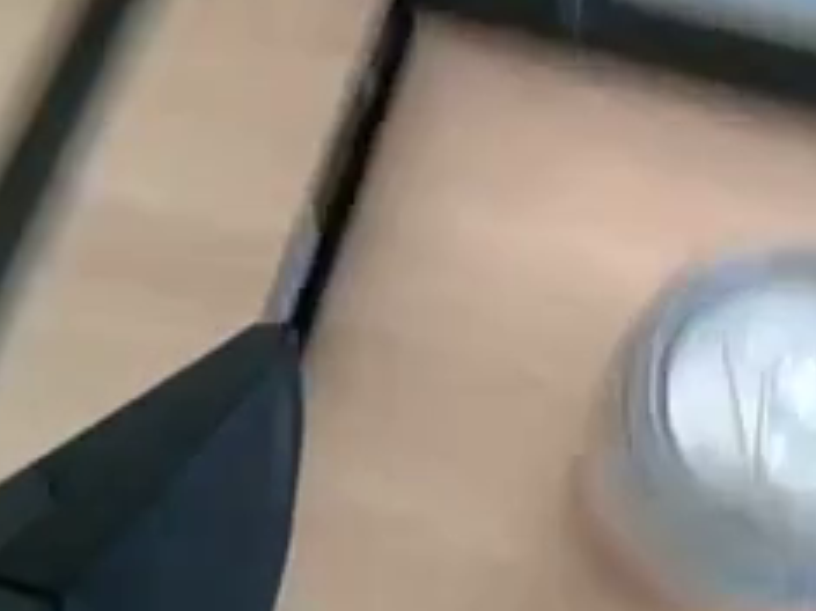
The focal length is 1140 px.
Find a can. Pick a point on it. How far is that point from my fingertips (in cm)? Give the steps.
Where the fingertips would meet: pixel (601, 386), depth: about 10.9 cm
Can: pixel (744, 505), depth: about 18.4 cm
Forward = object depth - fingertip depth = 18.4 - 10.9 = 7.5 cm
Right of the fingertips: about 3.1 cm
Down from the fingertips: about 3.2 cm
Distance = sqrt(forward^2 + right^2 + down^2) = sqrt(7.5^2 + 3.1^2 + 3.2^2) = 8.7 cm
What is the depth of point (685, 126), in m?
0.346
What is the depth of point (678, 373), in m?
0.192
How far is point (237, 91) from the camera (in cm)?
30.1
